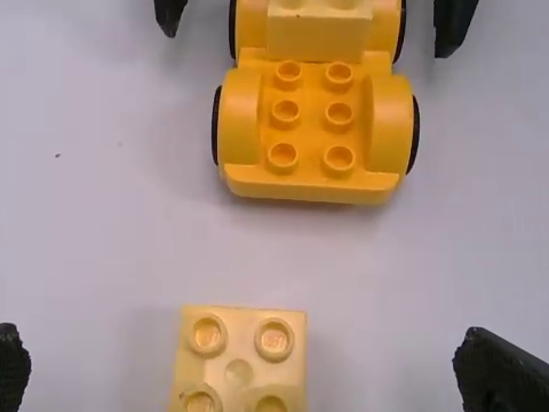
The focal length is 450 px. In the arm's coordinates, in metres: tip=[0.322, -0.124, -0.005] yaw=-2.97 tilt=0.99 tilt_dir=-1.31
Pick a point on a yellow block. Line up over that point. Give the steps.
Yellow block: pixel (239, 396)
Spot straight below the gripper: (246, 361)
Offset right in the picture ≈ -0.002 m
Offset up in the picture ≈ -0.008 m
Picture right, in the arm's axes = (cos(yaw), sin(yaw)) = (cos(-2.97), sin(-2.97)) = (-0.985, -0.171)
Picture up, in the arm's axes = (-sin(yaw), cos(yaw)) = (0.171, -0.985)
Move = offset right × picture right + offset up × picture up = -0.002 × (-0.985, -0.171) + (-0.008) × (0.171, -0.985) = (0.001, 0.008) m
Goal = tip + move = (0.322, -0.124) + (0.001, 0.008) = (0.323, -0.116) m
Distance to move = √(0.001² + 0.008²) = 0.008 m
Lined up before the move (within 0.02 m)? 0.008 < 0.02, so yes
